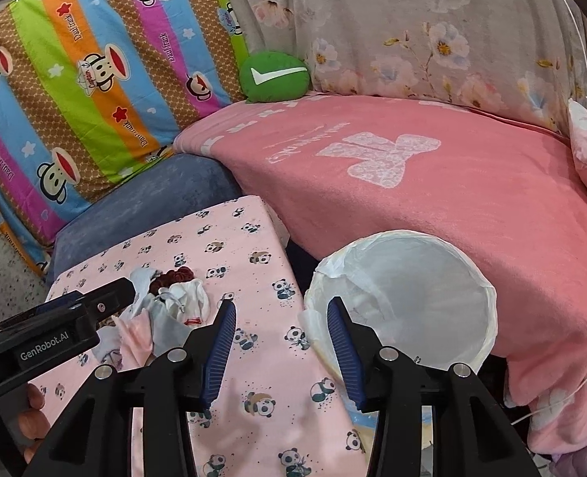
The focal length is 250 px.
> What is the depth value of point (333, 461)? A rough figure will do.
about 0.17 metres
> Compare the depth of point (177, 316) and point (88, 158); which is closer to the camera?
point (177, 316)
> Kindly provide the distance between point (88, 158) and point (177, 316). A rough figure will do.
about 0.90 metres
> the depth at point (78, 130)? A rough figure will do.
about 0.64 metres
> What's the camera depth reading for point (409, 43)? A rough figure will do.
about 0.63 metres
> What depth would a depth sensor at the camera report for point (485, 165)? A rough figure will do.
about 0.40 metres
